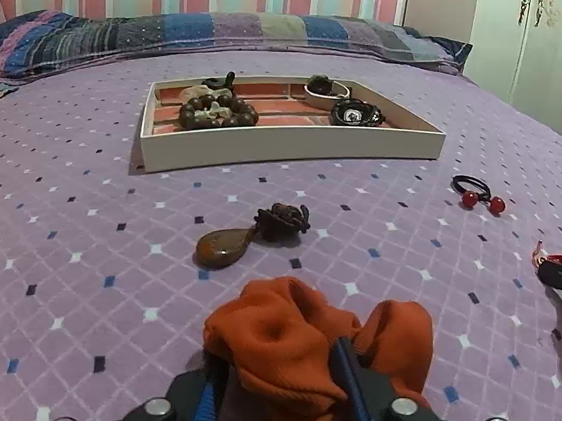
Operator: Width of the amber pendant greater than 0.7in? (yes/no)
Robot: Yes
Operator: What's the z-distance of the amber pendant from the camera?
Robot: Roughly 7.2in from the viewpoint.
Operator: Could you estimate how far the orange scrunchie is from the camera?
Robot: Looks like 3.9in.
